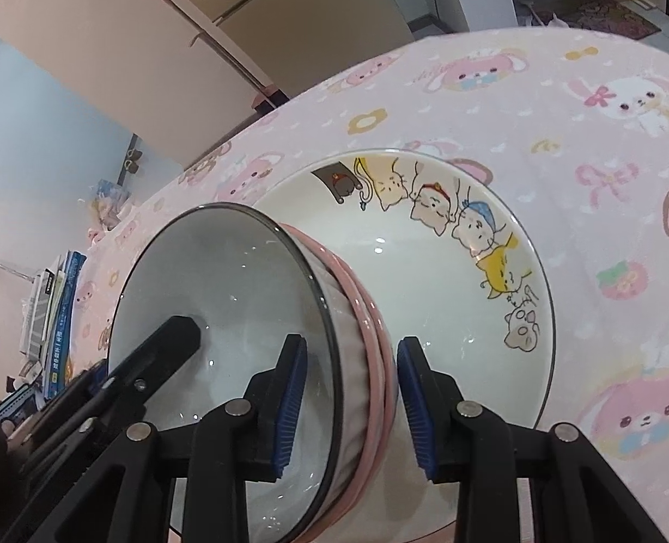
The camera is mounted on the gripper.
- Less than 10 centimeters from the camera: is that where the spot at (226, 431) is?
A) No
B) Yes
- B)
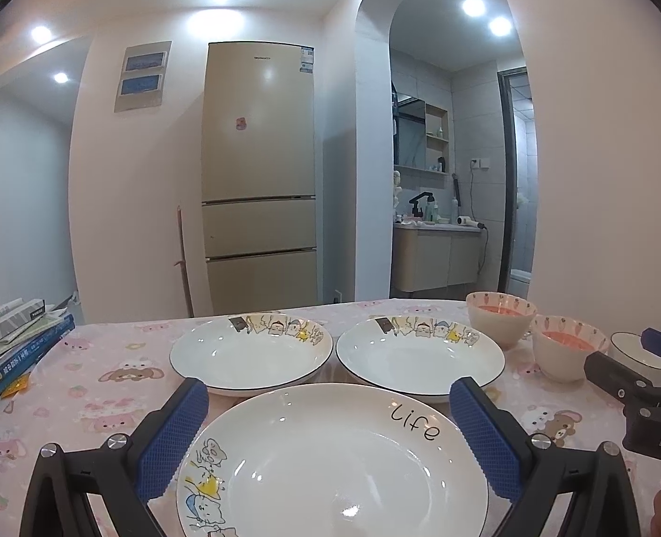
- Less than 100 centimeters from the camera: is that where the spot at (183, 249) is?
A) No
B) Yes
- A)
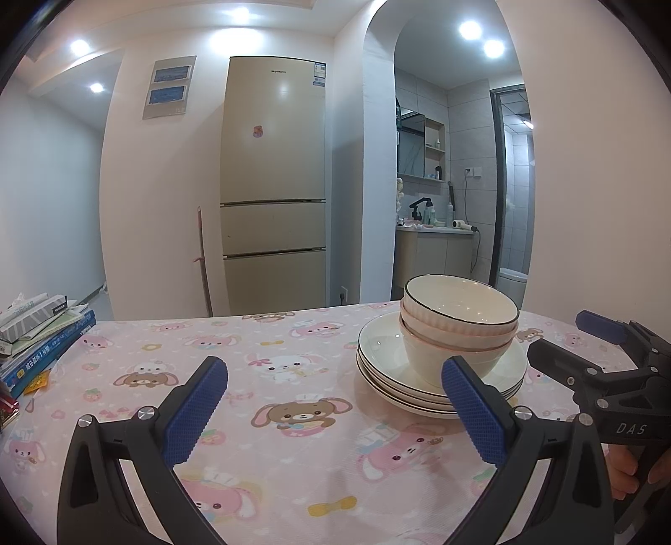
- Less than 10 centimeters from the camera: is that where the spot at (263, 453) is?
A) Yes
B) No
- B)
